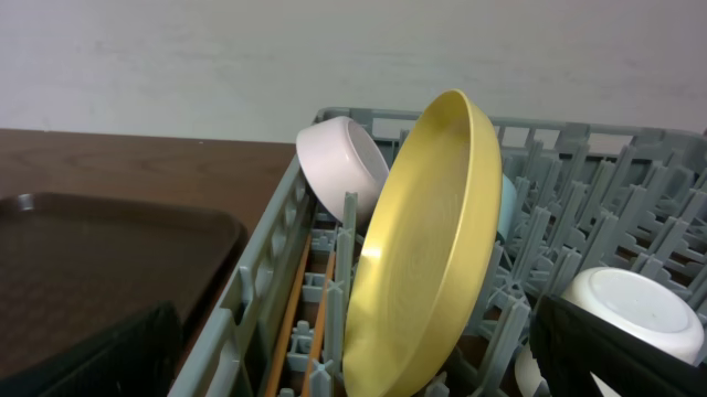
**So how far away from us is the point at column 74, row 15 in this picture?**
0.526 meters

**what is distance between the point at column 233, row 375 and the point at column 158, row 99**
0.530 meters

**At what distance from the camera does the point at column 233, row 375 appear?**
0.189 meters

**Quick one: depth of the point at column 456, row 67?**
0.534 meters

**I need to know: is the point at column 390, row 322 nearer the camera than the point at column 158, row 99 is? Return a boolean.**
true

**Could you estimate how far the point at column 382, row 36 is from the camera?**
0.518 meters

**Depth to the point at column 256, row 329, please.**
0.227 meters

